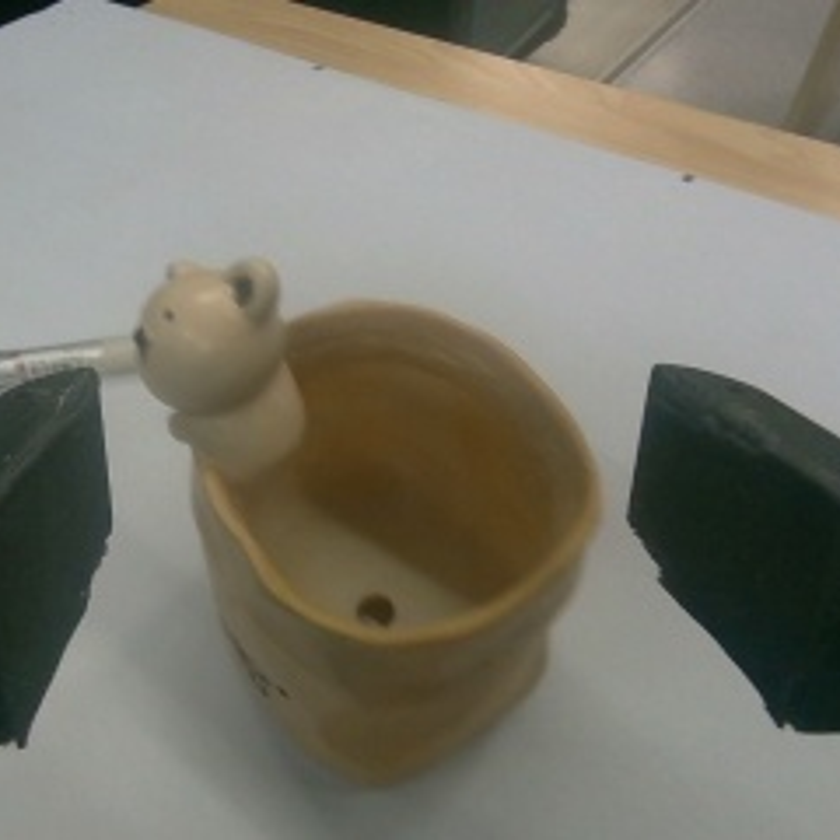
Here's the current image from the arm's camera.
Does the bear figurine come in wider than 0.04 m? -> No.
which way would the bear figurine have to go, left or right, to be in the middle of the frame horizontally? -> Right.
